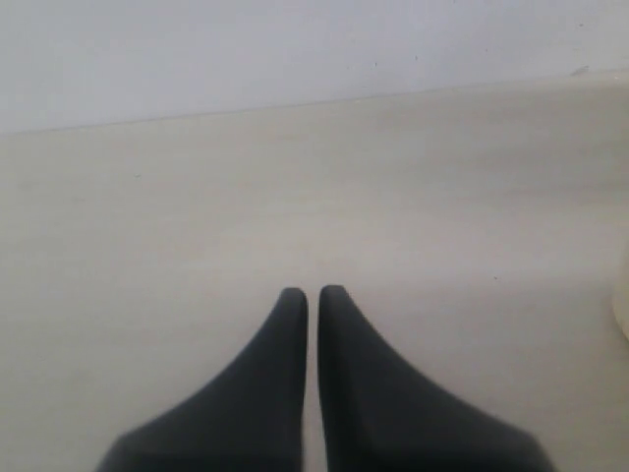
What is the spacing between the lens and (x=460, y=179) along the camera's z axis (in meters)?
0.48

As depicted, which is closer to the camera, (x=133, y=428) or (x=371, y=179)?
(x=133, y=428)

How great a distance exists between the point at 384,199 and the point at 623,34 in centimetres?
42.1

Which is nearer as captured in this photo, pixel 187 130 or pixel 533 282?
pixel 533 282

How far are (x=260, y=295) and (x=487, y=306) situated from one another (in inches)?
6.66

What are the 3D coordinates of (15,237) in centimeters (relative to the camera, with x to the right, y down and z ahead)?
(-29.7, 2.3, 48.8)

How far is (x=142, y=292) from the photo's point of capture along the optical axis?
400mm

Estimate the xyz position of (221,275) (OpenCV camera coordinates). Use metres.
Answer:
(-0.076, 0.052, 0.405)

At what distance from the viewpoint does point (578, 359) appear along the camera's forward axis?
30.4 centimetres

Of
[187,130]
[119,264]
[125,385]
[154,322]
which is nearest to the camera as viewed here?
[125,385]

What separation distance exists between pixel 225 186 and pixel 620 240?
0.37 meters

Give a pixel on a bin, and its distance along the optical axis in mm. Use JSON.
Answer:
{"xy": [624, 315], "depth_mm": 313}

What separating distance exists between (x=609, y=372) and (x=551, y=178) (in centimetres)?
22.1

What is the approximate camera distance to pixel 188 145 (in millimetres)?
610

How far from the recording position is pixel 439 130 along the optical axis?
57.3 centimetres

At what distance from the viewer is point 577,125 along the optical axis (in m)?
0.55

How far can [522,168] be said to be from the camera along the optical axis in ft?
1.59

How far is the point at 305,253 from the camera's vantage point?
0.41 meters
